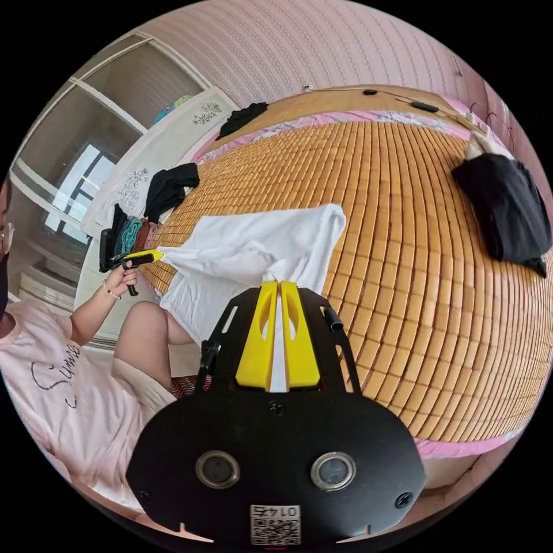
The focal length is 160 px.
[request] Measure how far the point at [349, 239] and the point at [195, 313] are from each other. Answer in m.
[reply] 0.364m
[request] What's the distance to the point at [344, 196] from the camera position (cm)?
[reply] 28.7cm
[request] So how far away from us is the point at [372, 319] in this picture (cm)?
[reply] 19.6cm
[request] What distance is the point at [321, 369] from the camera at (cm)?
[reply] 6.1cm
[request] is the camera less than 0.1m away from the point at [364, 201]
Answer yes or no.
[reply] No
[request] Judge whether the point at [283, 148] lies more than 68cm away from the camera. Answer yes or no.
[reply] No
